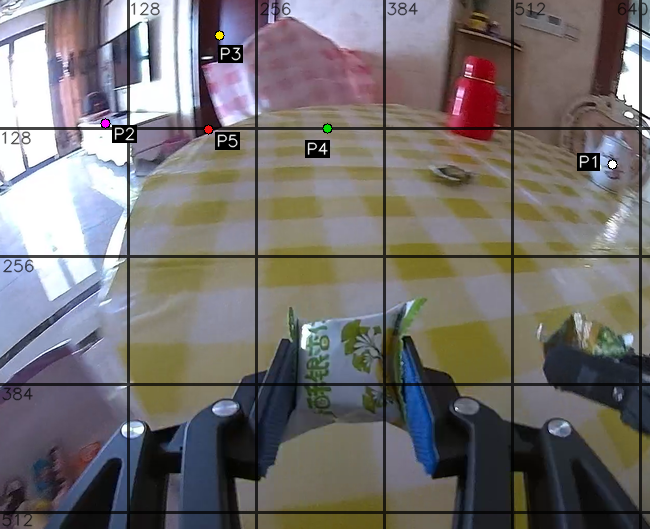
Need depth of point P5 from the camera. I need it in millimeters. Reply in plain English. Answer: That's 2451 mm.
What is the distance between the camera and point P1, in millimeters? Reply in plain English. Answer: Depth: 520 mm.
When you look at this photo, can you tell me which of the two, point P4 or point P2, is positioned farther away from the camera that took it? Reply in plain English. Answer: Probably point P2.
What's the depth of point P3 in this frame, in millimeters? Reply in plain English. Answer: Depth: 1882 mm.
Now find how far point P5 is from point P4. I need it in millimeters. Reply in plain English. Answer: The distance is about 2212 mm.
